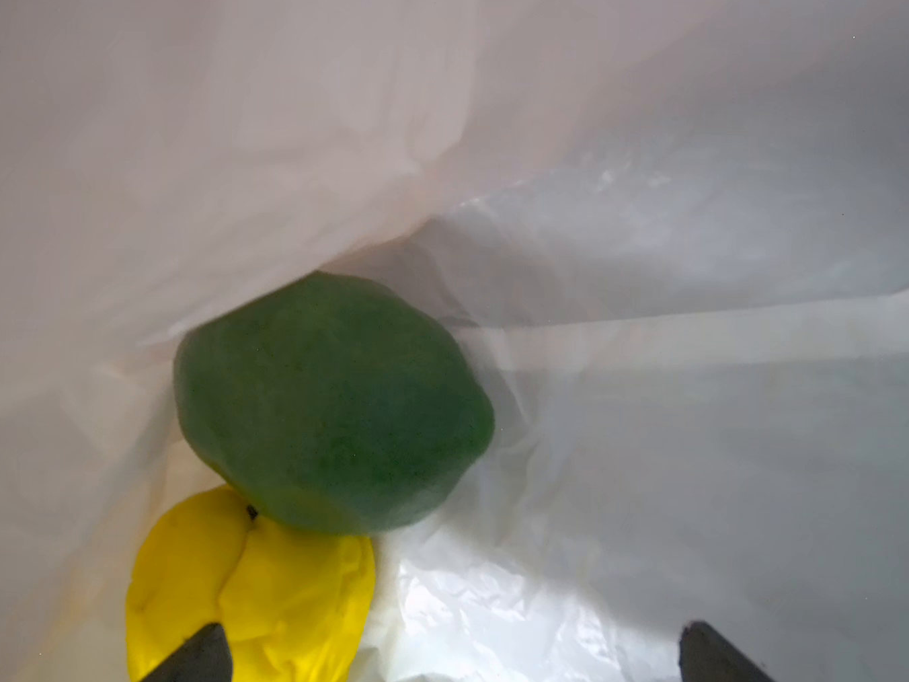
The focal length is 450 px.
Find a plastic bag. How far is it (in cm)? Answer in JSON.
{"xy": [802, 448], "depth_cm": 11.2}
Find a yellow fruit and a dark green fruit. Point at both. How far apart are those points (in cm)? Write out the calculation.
Yellow fruit: at (255, 575), depth ≈ 12.4 cm
Dark green fruit: at (336, 412), depth ≈ 11.5 cm
Gap across the image ≈ 4.8 cm
Depth gap = 12.4 - 11.5 = 0.9 cm
Distance = √(gap across the image² + depth gap²) = √(4.8² + 0.9²) = 4.9 cm
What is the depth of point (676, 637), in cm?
12.4
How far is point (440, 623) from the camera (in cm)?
15.2
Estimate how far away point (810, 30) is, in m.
0.11
